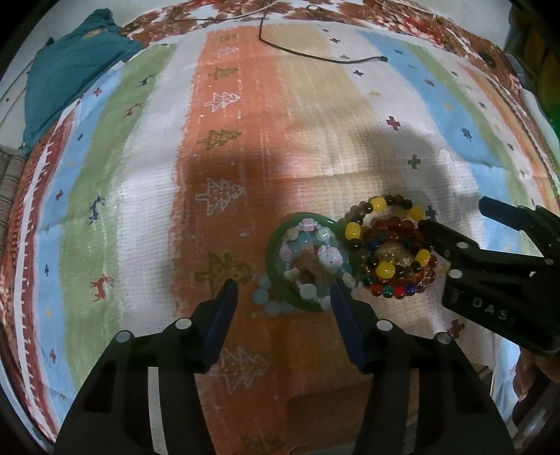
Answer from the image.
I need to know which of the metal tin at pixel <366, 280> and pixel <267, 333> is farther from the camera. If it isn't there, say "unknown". unknown
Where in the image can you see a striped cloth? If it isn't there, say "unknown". <315, 122>
